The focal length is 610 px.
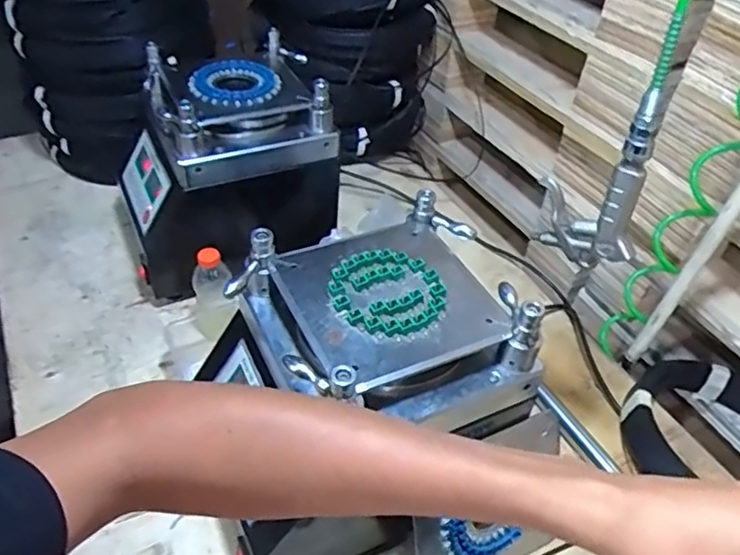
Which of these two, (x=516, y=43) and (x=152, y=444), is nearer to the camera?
(x=152, y=444)

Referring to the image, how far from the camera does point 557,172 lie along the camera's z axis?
3.512 ft

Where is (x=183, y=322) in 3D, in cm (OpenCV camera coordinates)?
(-24.7, 6.0, 81.4)

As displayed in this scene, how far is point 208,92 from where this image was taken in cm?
81.6

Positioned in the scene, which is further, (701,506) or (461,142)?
(461,142)

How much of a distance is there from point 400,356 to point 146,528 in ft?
1.212

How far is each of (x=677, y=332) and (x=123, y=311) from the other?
0.845 meters

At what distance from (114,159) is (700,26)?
89.9 centimetres

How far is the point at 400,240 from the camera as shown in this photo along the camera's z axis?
24.08 inches

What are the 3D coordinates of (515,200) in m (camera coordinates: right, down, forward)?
(0.299, -0.157, 1.258)

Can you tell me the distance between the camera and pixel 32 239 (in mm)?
979

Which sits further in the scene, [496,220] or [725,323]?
[496,220]

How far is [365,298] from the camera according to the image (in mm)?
540

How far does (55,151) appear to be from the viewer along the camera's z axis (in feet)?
3.630

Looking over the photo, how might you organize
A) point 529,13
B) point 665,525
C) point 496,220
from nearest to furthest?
point 665,525
point 529,13
point 496,220

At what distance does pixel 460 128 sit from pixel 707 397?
0.755 metres

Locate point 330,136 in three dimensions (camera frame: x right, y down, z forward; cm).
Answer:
(-5.3, -19.1, 83.3)

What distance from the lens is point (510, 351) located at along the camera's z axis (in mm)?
536

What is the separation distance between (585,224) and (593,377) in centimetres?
35.5

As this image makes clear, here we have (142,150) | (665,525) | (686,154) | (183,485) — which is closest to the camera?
(665,525)

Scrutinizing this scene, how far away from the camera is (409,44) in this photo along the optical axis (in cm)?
114.8

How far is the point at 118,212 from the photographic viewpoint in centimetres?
104.2

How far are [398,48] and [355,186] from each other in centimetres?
26.6
